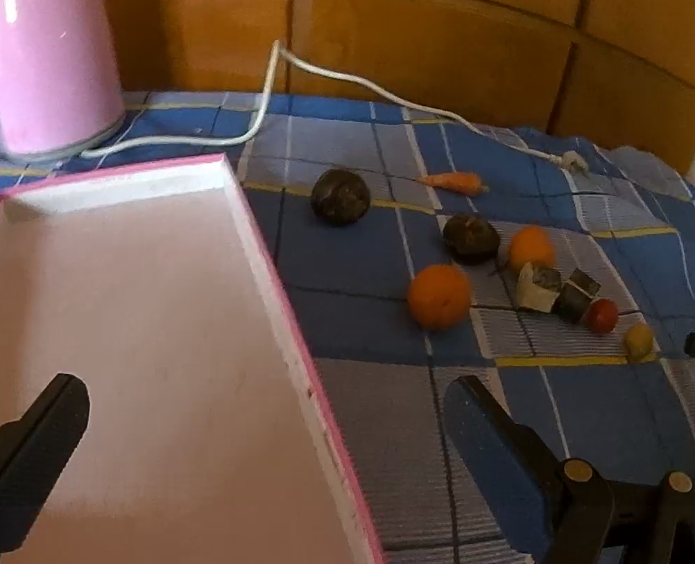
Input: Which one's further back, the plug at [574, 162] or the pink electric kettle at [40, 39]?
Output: The plug
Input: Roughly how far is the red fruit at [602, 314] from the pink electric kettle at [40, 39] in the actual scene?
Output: 50.1 cm
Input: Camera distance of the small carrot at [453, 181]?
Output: 38.2 cm
